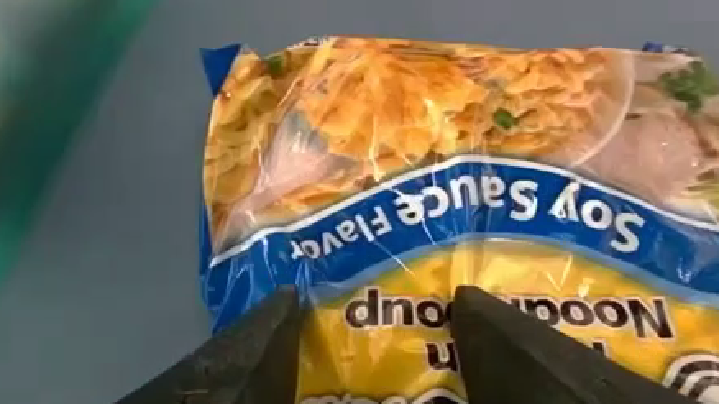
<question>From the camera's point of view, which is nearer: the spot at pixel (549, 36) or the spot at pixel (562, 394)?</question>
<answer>The spot at pixel (562, 394).</answer>
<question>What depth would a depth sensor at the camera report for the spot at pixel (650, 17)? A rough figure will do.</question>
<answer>7 inches.</answer>
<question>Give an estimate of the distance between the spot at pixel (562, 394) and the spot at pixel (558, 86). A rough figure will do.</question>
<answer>3 inches.</answer>
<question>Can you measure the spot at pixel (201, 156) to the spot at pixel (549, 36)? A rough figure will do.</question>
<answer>4 inches.</answer>
